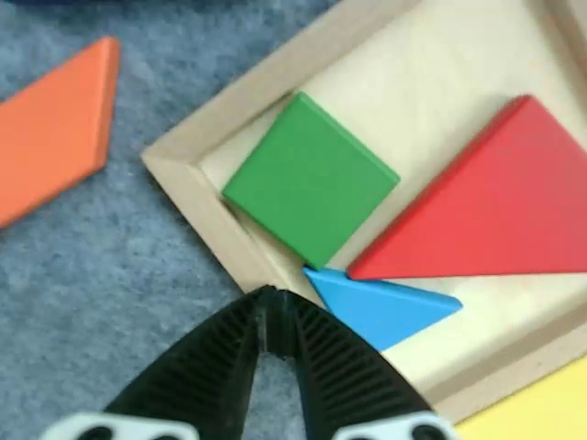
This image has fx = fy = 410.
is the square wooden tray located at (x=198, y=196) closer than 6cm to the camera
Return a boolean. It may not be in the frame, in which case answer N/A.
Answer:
False
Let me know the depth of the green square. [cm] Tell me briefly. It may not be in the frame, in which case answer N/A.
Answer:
The depth of the green square is 11.3cm.
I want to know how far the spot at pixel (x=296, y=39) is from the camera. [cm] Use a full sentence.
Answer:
Seen from the camera, the spot at pixel (x=296, y=39) lies at a depth of 10.4cm.
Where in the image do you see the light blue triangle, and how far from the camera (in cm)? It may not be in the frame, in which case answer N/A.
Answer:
(x=381, y=306), 12.2cm
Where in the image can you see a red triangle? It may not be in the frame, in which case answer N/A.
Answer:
(x=491, y=221)
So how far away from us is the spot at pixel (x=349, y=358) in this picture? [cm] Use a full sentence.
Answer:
The spot at pixel (x=349, y=358) lies at roughly 9.3cm from the camera.
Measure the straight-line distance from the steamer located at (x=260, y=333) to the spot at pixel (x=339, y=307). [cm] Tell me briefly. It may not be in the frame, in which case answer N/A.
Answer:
N/A
